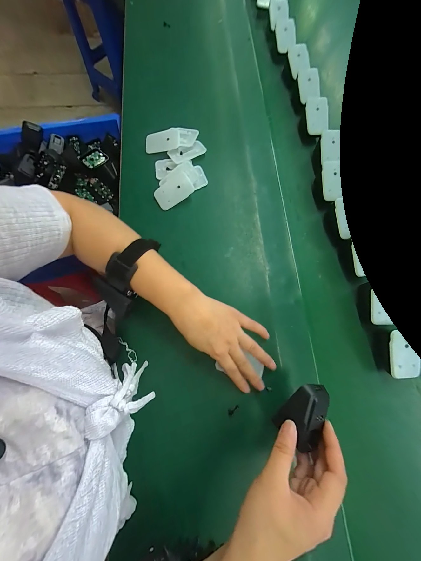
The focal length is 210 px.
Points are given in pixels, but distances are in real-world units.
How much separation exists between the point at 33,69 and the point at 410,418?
199.1 cm

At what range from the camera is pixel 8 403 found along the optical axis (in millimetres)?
139

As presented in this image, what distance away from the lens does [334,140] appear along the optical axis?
1.217ft

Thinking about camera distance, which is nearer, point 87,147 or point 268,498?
point 268,498

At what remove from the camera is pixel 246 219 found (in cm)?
37.0

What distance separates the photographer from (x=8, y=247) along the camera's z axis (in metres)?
0.189

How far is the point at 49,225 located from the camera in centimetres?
22.0

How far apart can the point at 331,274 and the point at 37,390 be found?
39.5 centimetres

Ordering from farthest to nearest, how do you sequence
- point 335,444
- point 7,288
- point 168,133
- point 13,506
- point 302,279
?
point 168,133 → point 302,279 → point 335,444 → point 7,288 → point 13,506

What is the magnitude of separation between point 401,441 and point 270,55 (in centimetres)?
74.6

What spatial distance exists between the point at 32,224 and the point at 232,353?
264 millimetres

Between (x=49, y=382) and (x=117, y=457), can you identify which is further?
(x=117, y=457)

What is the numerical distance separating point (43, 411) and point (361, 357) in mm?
392

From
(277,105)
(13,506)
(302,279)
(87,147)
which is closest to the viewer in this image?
(13,506)

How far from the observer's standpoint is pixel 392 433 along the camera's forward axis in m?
0.297

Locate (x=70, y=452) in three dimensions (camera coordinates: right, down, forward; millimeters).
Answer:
(-104, 128, 156)

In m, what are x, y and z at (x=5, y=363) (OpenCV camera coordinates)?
(-0.132, 0.054, 0.136)

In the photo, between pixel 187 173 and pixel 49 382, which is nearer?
pixel 49 382

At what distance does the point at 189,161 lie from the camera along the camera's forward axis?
0.382 metres

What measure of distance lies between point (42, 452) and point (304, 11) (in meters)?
0.760

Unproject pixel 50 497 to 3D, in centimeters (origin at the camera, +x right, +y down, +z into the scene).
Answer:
(-10.4, 14.1, 13.7)

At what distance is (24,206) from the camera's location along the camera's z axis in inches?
8.07

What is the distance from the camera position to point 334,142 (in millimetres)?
370
